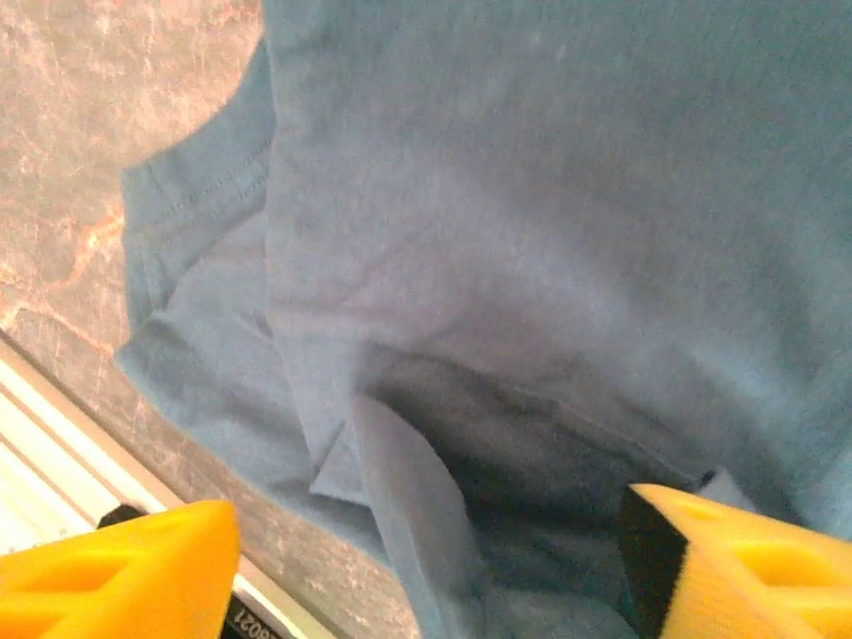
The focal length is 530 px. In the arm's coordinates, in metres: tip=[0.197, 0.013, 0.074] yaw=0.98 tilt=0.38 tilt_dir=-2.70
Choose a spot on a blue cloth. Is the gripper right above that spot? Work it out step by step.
Blue cloth: at (489, 265)
Going straight down, the gripper lands at: (502, 383)
Offset right in the image ≈ -0.004 m
Offset up in the image ≈ 0.035 m
Image right, in the arm's axes = (cos(yaw), sin(yaw)) = (cos(0.98), sin(0.98)) = (0.557, 0.830)
Image up, in the arm's axes = (-sin(yaw), cos(yaw)) = (-0.830, 0.557)
Move = offset right * image right + offset up * image up = -0.004 * (0.557, 0.830) + 0.035 * (-0.830, 0.557) = (-0.031, 0.016) m
Target = tip + move = (0.197, 0.013) + (-0.031, 0.016) = (0.166, 0.029) m
Length of the move = sqrt((-0.031)^2 + 0.016^2) = 0.035 m
Lined up (within 0.02 m)? 0.035 >= 0.02, so no
